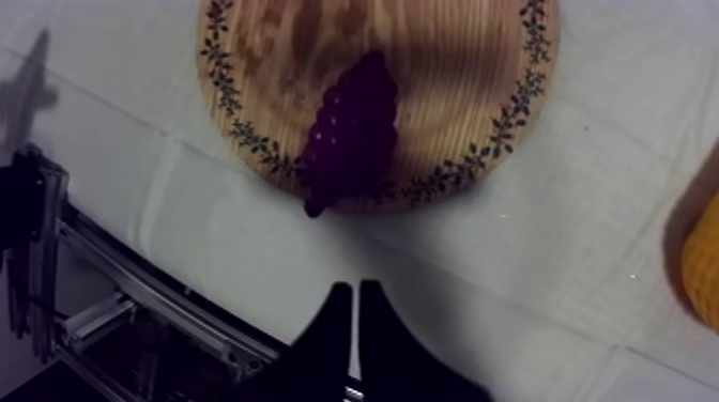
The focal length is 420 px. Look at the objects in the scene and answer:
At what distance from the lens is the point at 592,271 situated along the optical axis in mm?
319

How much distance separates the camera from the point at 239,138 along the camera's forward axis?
33.5 centimetres

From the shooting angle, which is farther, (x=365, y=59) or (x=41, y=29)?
(x=41, y=29)

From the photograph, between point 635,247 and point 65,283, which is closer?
point 635,247

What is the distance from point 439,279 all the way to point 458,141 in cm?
11.4

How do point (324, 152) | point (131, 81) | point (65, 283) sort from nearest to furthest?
point (324, 152)
point (131, 81)
point (65, 283)

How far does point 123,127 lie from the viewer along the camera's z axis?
0.362m

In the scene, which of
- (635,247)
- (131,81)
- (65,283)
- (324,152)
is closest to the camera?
(324,152)

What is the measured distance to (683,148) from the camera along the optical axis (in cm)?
28.9

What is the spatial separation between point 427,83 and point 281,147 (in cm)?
12.7

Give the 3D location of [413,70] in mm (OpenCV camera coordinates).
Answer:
(33, -104, 314)

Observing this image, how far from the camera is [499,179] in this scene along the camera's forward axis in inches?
12.54

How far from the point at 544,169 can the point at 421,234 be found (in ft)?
0.371

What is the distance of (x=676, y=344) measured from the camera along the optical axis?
317 mm

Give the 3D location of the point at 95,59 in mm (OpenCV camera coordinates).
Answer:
(-297, -155, 356)

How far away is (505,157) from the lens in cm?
30.3

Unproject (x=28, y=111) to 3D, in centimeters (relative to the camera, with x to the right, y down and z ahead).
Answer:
(-43.2, -11.5, 38.3)

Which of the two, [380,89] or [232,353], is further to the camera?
[232,353]

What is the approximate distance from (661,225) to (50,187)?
0.620 metres

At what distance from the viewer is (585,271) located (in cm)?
32.0

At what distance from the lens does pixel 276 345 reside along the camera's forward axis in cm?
37.3

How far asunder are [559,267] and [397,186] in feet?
0.503

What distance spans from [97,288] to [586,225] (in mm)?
512
